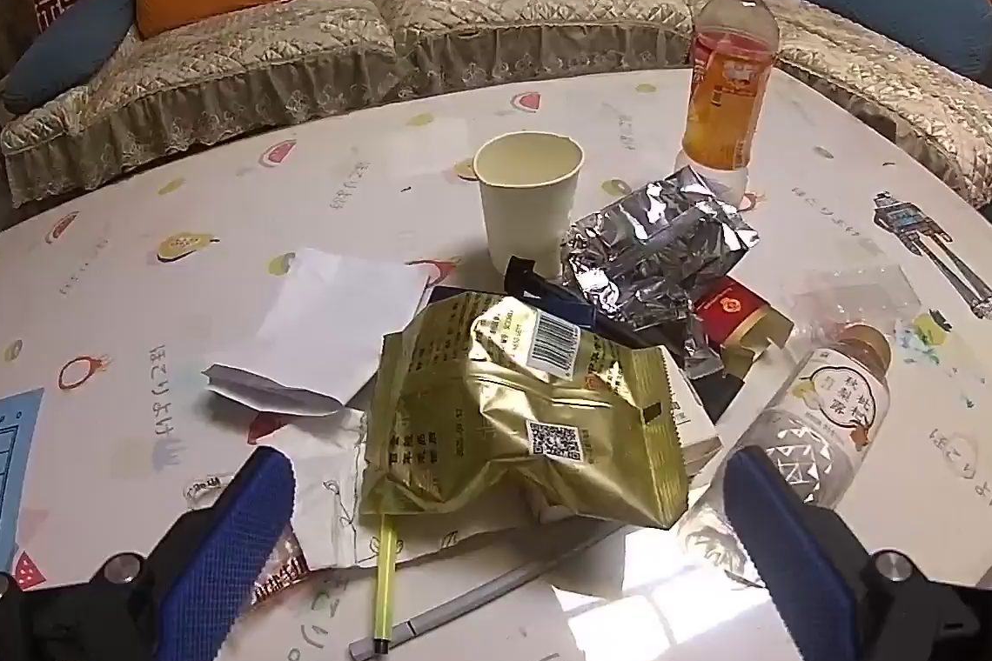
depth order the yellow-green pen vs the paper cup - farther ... the paper cup
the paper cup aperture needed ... 0.057m
